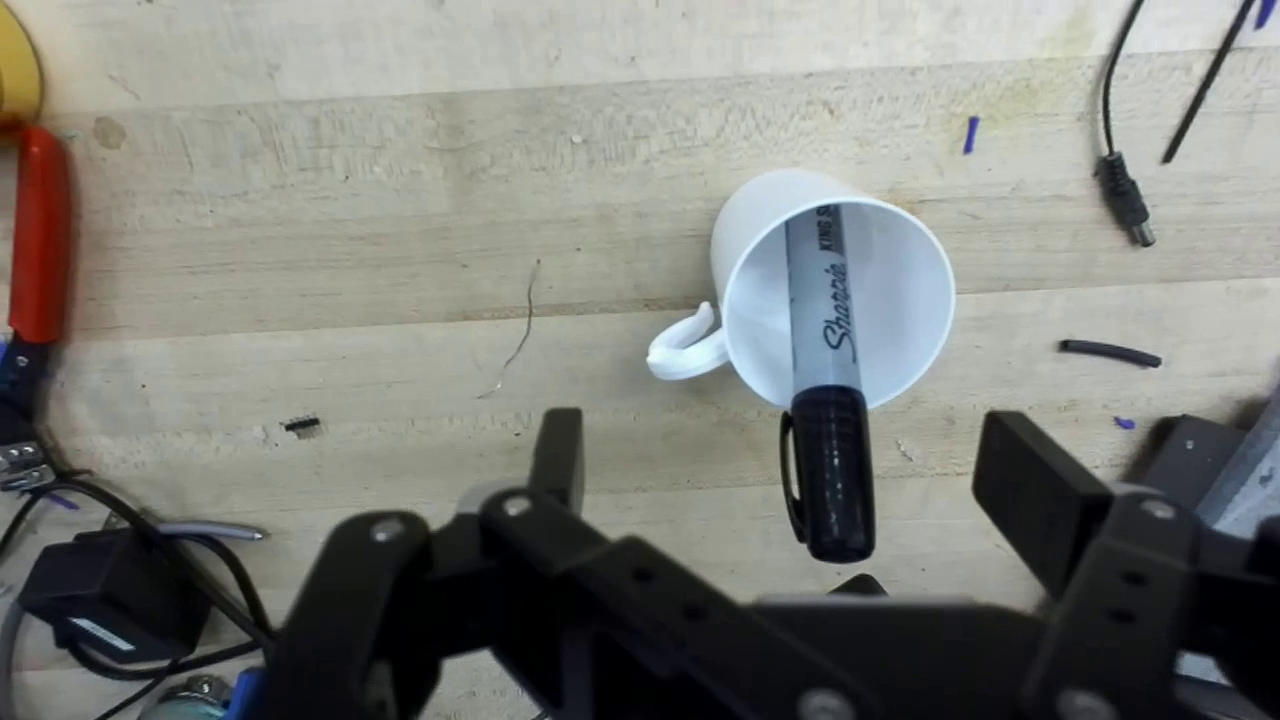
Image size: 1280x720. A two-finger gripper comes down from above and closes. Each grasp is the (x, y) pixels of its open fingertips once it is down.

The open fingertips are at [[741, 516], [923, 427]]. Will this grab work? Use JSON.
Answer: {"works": true}

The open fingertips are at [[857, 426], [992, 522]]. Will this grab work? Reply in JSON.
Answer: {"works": false, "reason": "finger_hits_object"}

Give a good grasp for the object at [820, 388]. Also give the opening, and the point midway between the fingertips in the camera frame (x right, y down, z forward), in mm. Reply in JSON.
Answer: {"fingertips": [[685, 275], [942, 220]], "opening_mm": 88, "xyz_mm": [57, -39, 249]}

